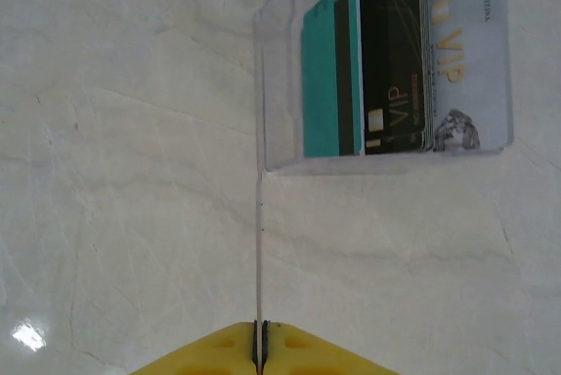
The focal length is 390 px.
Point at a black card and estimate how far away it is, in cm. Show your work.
Location: (393, 68)
Opposite edges: (361, 54), (422, 52)
Size in pixels = sqrt((422 - 361)^2 + (54 - 52)^2) = 61 px
Physical size ≈ 3.1 cm
Depth = focal length * physical size / size in pixels = 390 * 3.1 / 61 = 19.8 cm
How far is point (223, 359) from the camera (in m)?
0.071
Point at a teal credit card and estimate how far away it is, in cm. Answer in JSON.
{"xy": [329, 35], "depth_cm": 21.3}
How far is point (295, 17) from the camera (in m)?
0.249
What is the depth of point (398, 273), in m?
0.246
